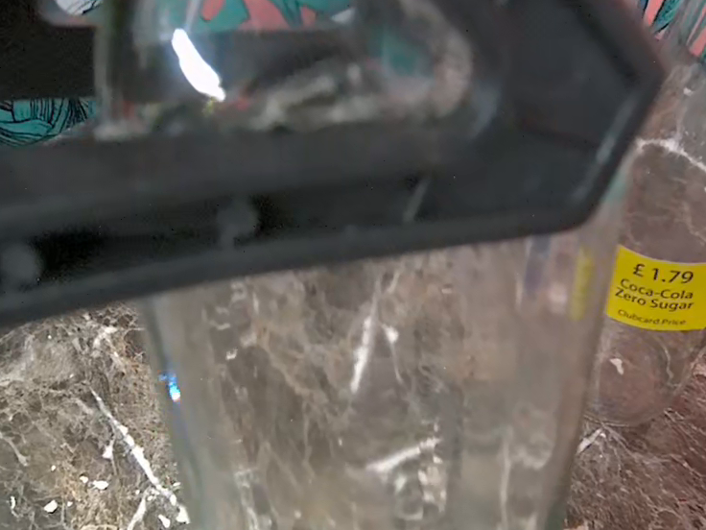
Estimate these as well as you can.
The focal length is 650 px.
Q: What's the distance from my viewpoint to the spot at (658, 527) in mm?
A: approximately 331 mm
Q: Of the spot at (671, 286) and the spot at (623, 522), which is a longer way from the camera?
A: the spot at (623, 522)
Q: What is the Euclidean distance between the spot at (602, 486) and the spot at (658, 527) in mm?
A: approximately 32 mm
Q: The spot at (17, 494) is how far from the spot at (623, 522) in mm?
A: approximately 346 mm
